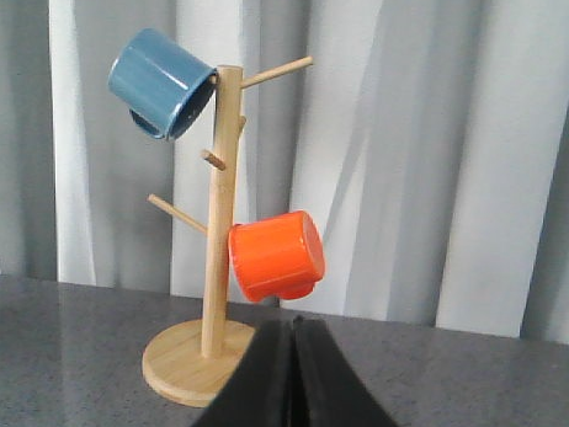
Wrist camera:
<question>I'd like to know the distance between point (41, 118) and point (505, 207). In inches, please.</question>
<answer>It's about 20.6 in.</answer>
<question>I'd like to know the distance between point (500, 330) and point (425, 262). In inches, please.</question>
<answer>It's about 4.5 in.</answer>
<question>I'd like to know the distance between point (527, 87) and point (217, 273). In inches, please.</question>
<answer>It's about 13.6 in.</answer>
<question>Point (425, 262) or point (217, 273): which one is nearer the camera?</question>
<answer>The nearer one is point (217, 273).</answer>
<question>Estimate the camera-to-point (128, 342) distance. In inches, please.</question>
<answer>It's roughly 24.6 in from the lens.</answer>
